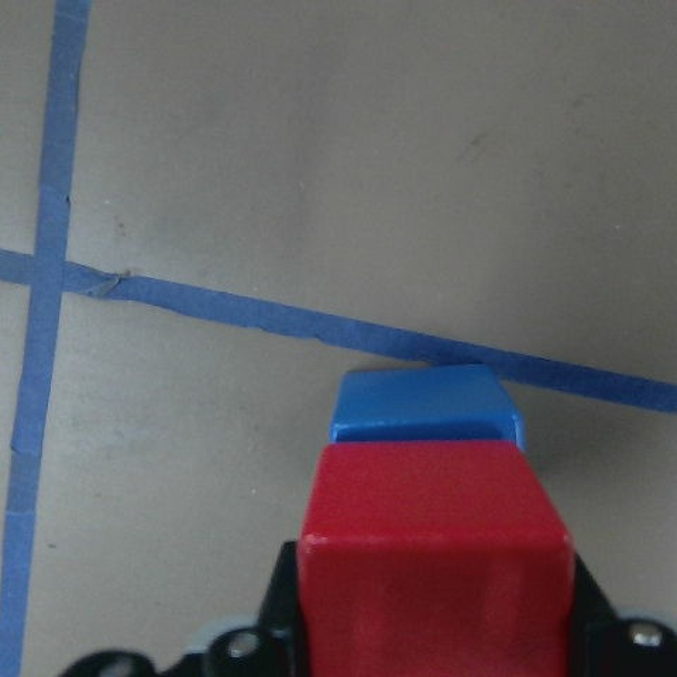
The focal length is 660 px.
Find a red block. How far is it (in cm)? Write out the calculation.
Location: (436, 549)
Opposite edges: (299, 559), (573, 559)
Size in pixels = 573 - 299 = 274 px
Actual size ≈ 5.0 cm
Distance = focal length · actual size / size in pixels = 660 · 5.0 / 274 = 12.0 cm
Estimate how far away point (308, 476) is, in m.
0.222
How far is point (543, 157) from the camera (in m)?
0.200
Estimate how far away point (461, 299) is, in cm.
20.9
